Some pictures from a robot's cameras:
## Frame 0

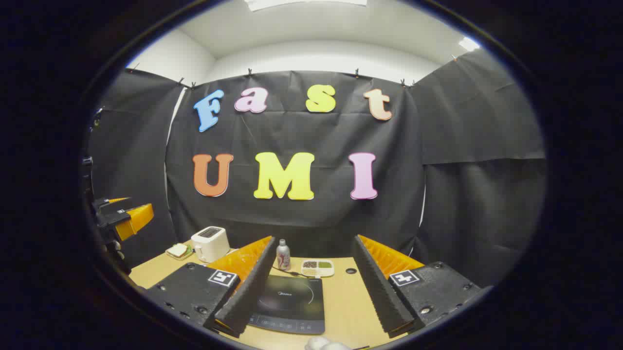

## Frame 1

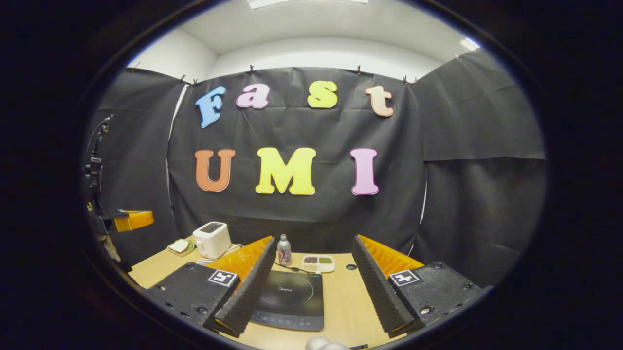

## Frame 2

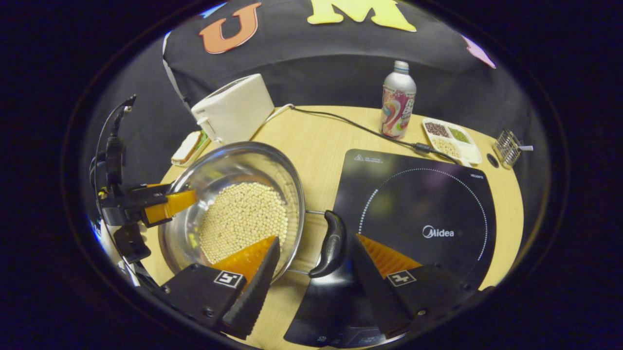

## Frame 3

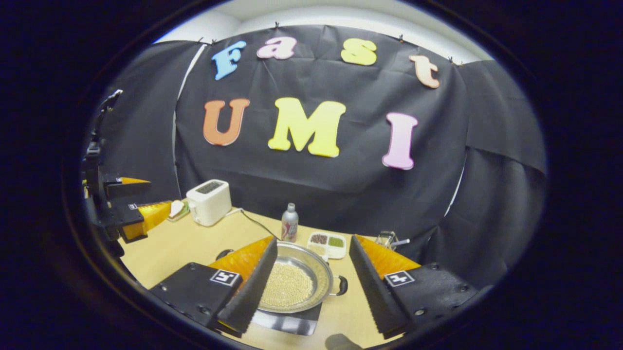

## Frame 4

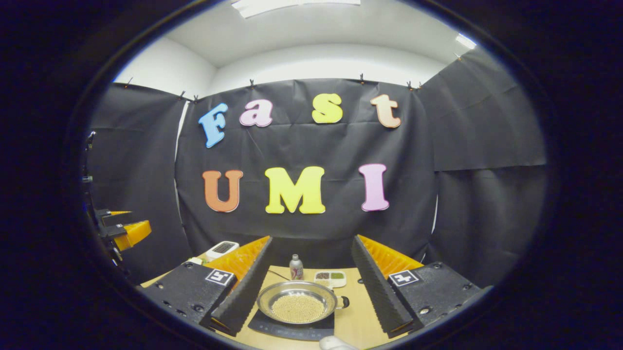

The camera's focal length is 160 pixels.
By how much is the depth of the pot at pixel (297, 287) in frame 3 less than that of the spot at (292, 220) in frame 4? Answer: 54.4 centimetres
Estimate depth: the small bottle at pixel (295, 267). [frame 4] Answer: about 60.3 centimetres
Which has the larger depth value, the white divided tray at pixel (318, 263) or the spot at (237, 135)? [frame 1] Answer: the spot at (237, 135)
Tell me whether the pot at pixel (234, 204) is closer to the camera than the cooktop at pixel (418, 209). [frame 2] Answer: no
